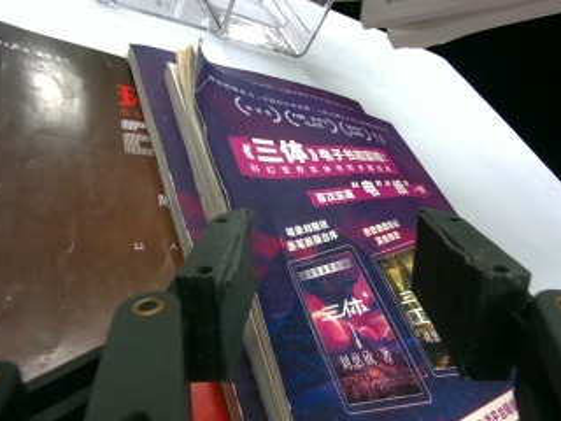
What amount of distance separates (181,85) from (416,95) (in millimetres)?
333

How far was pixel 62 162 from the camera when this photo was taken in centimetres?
15.2

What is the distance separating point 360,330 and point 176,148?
0.111m

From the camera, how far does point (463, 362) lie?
77 mm

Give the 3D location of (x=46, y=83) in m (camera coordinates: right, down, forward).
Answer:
(-0.104, -0.057, 0.175)

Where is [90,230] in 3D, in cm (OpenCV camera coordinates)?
(-6.8, 0.7, 13.9)

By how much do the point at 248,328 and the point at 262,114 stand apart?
124 millimetres

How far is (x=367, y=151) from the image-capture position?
0.806ft

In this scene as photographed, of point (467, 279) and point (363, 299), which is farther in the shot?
point (363, 299)

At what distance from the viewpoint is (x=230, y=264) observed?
0.257 feet

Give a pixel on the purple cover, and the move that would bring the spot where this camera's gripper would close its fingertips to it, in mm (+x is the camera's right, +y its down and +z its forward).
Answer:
[318,185], offset (3, -21, 81)

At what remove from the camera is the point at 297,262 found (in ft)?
0.501

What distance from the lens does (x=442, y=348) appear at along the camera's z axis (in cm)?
15.8

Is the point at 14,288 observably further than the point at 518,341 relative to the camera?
Yes

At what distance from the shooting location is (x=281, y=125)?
214 mm

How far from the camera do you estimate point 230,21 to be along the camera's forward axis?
31.4cm

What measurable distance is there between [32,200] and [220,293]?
0.101m

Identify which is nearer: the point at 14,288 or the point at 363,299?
the point at 14,288
